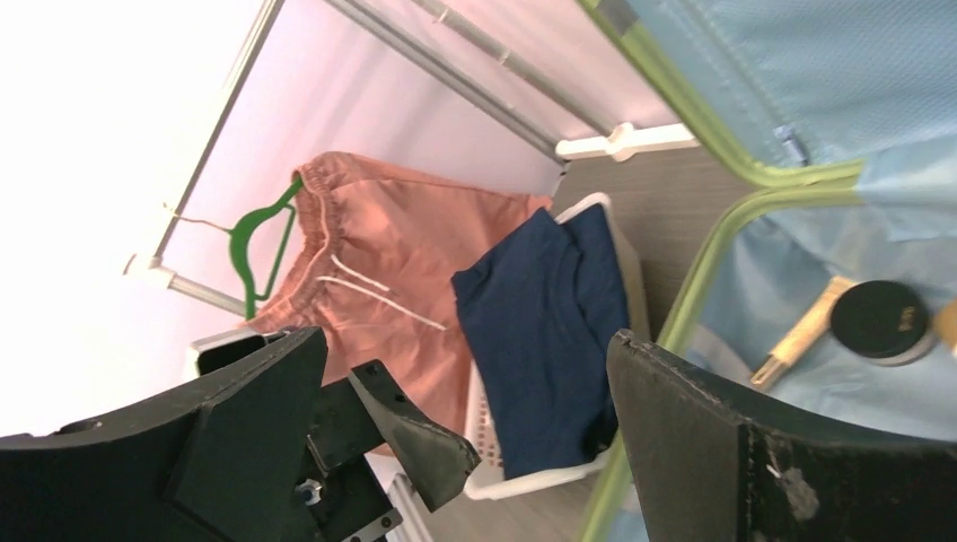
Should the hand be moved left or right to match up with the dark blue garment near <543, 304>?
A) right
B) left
A)
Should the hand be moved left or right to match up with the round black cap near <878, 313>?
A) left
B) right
B)
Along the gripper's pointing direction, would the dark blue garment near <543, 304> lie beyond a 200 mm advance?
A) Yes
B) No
A)
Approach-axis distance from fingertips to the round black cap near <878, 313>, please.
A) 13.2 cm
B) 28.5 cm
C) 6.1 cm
A)
